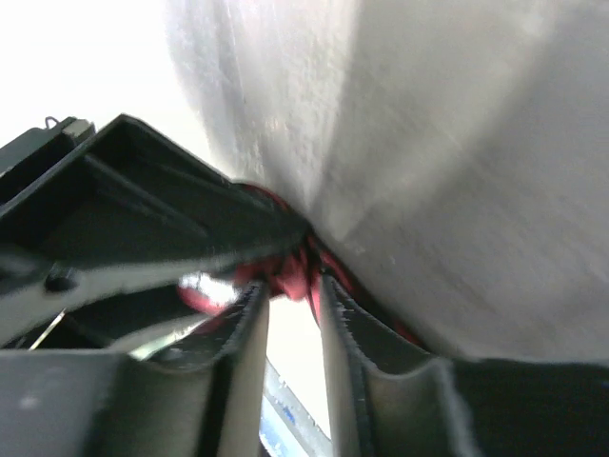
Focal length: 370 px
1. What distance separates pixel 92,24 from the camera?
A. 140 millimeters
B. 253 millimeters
B
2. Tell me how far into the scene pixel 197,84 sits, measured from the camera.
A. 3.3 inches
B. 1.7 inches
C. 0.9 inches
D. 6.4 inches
D
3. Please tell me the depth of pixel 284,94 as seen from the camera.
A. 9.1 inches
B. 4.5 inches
B
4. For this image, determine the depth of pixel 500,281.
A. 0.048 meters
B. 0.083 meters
B
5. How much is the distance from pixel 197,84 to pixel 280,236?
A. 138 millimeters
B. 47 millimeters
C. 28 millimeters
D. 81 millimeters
D
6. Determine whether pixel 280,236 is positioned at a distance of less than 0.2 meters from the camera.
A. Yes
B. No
A
